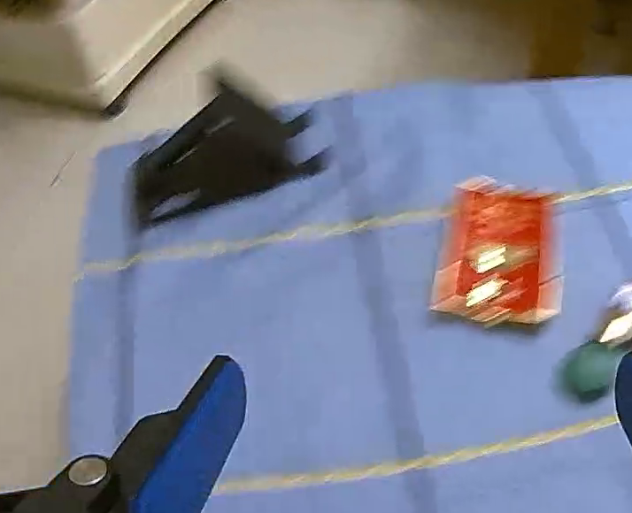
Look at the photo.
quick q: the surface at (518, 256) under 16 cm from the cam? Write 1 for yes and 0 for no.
0
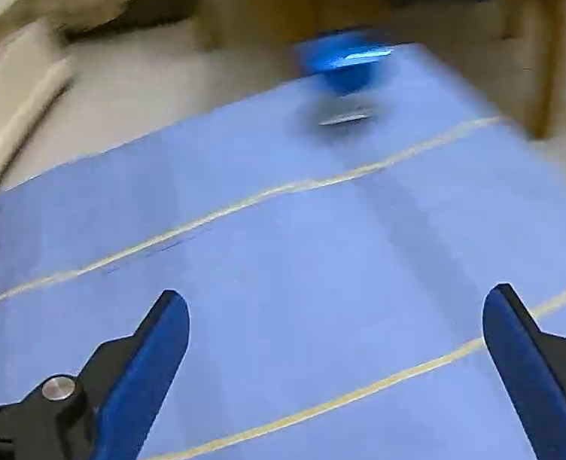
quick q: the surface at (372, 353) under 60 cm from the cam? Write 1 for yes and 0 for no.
1
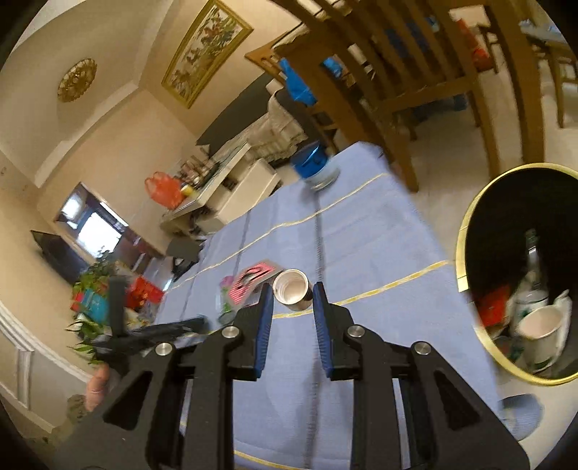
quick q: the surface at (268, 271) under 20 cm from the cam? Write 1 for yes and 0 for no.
0
